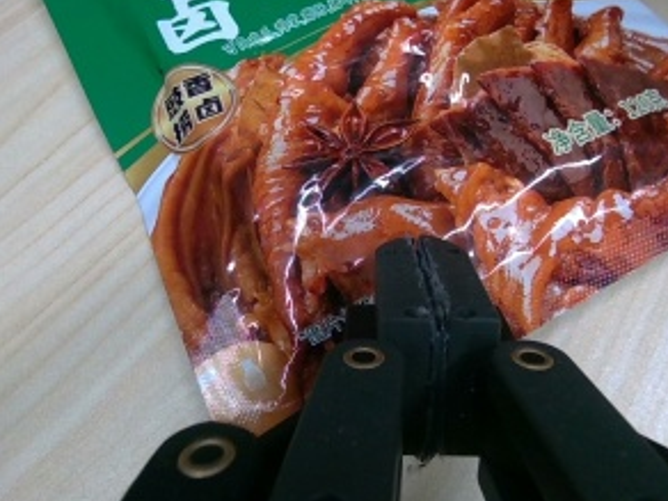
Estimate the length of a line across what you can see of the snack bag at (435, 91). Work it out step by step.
True size ≈ 15.7 cm
Opposite edges: (143, 210), (646, 7)
Size in the image = √((646 - 143)² + (210 - 7)²) = 542 px
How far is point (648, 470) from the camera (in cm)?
4.9
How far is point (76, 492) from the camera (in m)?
0.101
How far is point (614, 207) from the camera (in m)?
0.120
